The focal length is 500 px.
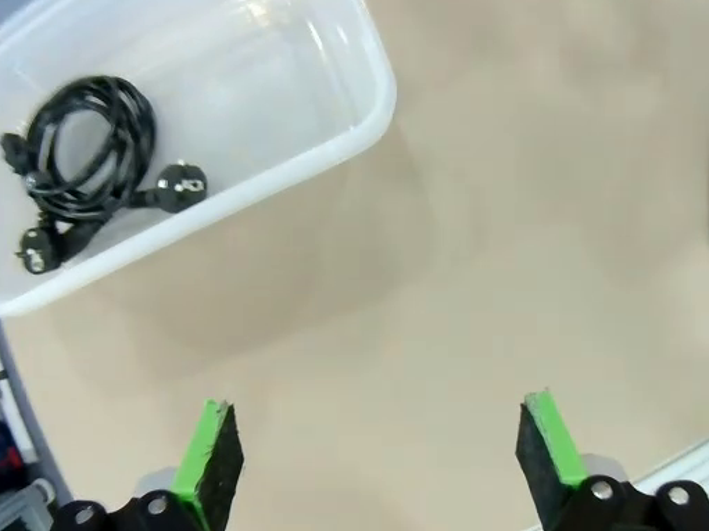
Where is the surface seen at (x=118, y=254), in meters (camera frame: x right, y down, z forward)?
(-0.145, -0.007, 0.286)

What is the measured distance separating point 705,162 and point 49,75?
0.59 meters

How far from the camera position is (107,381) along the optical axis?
40.1cm

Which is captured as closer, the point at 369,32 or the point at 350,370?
the point at 369,32

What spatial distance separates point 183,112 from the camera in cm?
38.6

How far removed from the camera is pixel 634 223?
0.38m

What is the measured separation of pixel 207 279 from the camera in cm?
39.7

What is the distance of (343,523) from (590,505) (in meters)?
0.36

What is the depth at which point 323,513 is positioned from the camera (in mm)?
395

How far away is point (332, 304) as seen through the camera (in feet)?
1.29

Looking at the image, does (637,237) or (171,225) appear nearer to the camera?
(171,225)

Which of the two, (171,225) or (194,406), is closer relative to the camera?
(171,225)

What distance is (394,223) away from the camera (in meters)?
0.39

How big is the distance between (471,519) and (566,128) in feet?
1.13

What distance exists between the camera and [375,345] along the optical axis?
39.2cm

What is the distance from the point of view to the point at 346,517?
394 mm

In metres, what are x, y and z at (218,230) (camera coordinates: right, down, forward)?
(-0.110, -0.028, 0.397)

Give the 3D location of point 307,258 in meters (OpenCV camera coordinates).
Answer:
(-0.037, -0.005, 0.394)

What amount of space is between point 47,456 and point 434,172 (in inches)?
59.52

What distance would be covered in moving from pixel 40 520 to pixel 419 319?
1438mm

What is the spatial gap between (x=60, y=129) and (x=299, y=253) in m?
0.24
